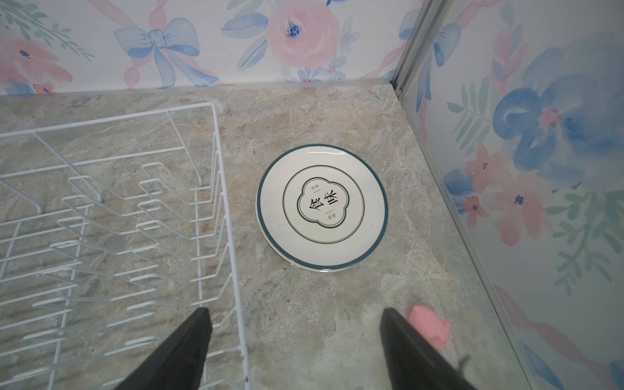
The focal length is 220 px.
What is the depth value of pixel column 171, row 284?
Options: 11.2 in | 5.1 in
11.2 in
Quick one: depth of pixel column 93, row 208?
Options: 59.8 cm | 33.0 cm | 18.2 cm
33.0 cm
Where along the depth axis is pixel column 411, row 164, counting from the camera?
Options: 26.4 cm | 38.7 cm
38.7 cm
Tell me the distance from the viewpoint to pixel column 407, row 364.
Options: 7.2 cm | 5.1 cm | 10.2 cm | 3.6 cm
7.2 cm
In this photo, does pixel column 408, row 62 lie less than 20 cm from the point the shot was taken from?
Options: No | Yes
No
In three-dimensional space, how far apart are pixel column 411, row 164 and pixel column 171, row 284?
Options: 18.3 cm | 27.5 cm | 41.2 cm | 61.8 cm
41.2 cm
